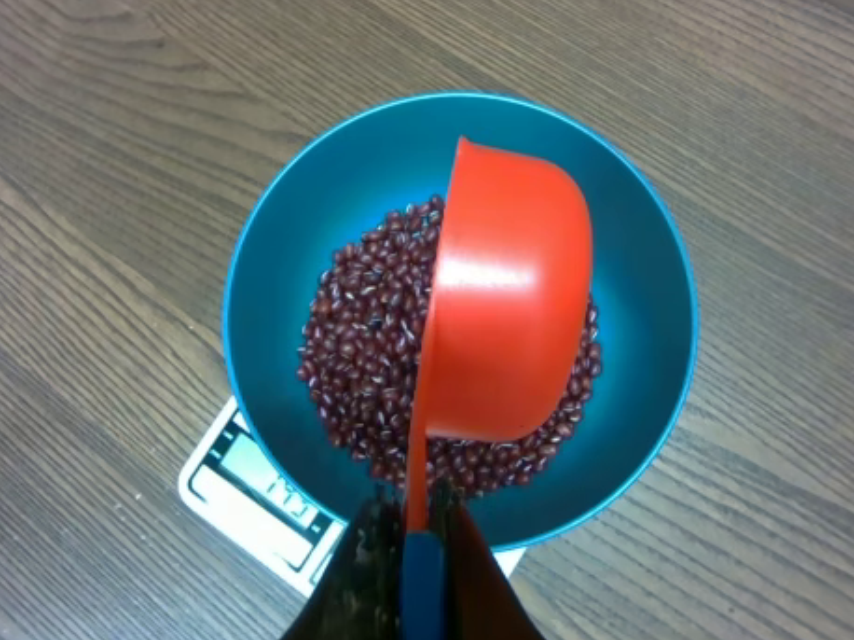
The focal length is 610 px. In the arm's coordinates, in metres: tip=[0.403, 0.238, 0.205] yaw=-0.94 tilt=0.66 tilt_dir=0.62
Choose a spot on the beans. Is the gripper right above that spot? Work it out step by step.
Beans: at (353, 342)
Where the gripper would land: (428, 482)
Offset right in the picture ≈ -0.033 m
Offset up in the picture ≈ 0.057 m
Picture right, in the arm's axes = (cos(yaw), sin(yaw)) = (cos(-0.94), sin(-0.94)) = (0.590, -0.808)
Picture up, in the arm's axes = (-sin(yaw), cos(yaw)) = (0.808, 0.590)
Move = offset right × picture right + offset up × picture up = -0.033 × (0.590, -0.808) + 0.057 × (0.808, 0.590) = (0.027, 0.060) m
Goal = tip + move = (0.403, 0.238) + (0.027, 0.060) = (0.430, 0.298) m
Distance to move = √(0.027² + 0.060²) = 0.066 m
Lined up (within 0.02 m)? 0.066 ≥ 0.02, so no
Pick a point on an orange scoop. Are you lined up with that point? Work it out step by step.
Orange scoop: at (504, 297)
Where the gripper would land: (428, 482)
Offset right in the picture ≈ 0.012 m
Offset up in the picture ≈ 0.038 m
Picture right, in the arm's axes = (cos(yaw), sin(yaw)) = (cos(-0.94), sin(-0.94)) = (0.590, -0.808)
Picture up, in the arm's axes = (-sin(yaw), cos(yaw)) = (0.808, 0.590)
Move = offset right × picture right + offset up × picture up = 0.012 × (0.590, -0.808) + 0.038 × (0.808, 0.590) = (0.038, 0.013) m
Goal = tip + move = (0.403, 0.238) + (0.038, 0.013) = (0.441, 0.251) m
Distance to move = √(0.038² + 0.013²) = 0.040 m
Lined up (within 0.02 m)? 0.040 ≥ 0.02, so no
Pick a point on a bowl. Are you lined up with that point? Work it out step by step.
Bowl: at (649, 284)
Where the gripper would land: (428, 482)
Offset right in the picture ≈ 0.085 m
Offset up in the picture ≈ 0.076 m
Picture right, in the arm's axes = (cos(yaw), sin(yaw)) = (cos(-0.94), sin(-0.94)) = (0.590, -0.808)
Picture up, in the arm's axes = (-sin(yaw), cos(yaw)) = (0.808, 0.590)
Move = offset right × picture right + offset up × picture up = 0.085 × (0.590, -0.808) + 0.076 × (0.808, 0.590) = (0.112, -0.024) m
Goal = tip + move = (0.403, 0.238) + (0.112, -0.024) = (0.515, 0.214) m
Distance to move = √(0.112² + (-0.024)²) = 0.115 m
Lined up (within 0.02 m)? 0.115 ≥ 0.02, so no
